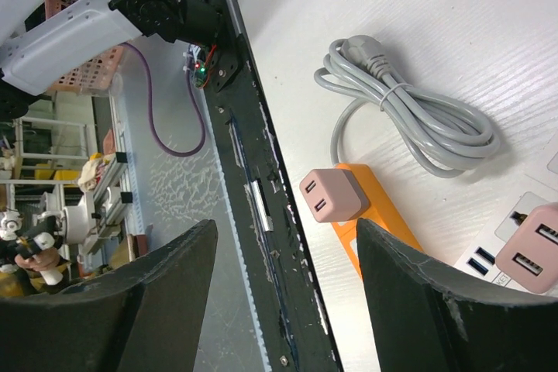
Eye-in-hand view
Which direction, right or left, do you sweep the socket strip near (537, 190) to get it farther from the gripper, as the camera sees it?
A) left
B) right
B
Would a gripper entering from the right border of the photo reach the socket strip sooner than one entering from the left border?
A) yes
B) no
A
Suppose the plug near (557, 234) is slid to the left in the camera's view while the gripper stays still. Relative to the gripper, is the plug moving away from it or toward it?
A) toward it
B) away from it
A
Seen from the wrist camera, if the plug were carried over to a box held by the gripper, which way would the plug move, left or right?
A) left
B) right
A
